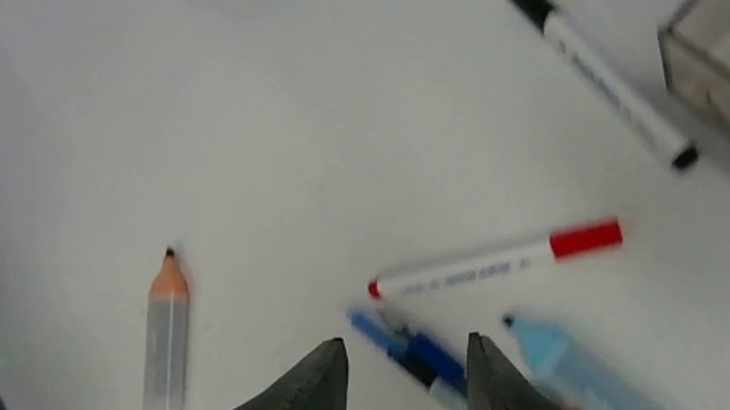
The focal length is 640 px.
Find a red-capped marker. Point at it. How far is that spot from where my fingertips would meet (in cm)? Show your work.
Where the fingertips would meet: at (406, 350), depth ≈ 14.9 cm
Red-capped marker: at (597, 236), depth ≈ 27.4 cm
Forward = object depth - fingertip depth = 27.4 - 14.9 = 12.5 cm
Right of the fingertips ≈ 7.8 cm
Down from the fingertips ≈ -3.3 cm
Total distance = √(forward² + right² + down²) = √(12.5² + 7.8² + (-3.3)²) = 15.1 cm
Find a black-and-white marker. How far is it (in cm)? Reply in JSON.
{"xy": [647, 124], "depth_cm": 27.0}
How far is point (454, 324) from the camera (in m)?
0.302
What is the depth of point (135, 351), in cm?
37.9
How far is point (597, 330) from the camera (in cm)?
27.7
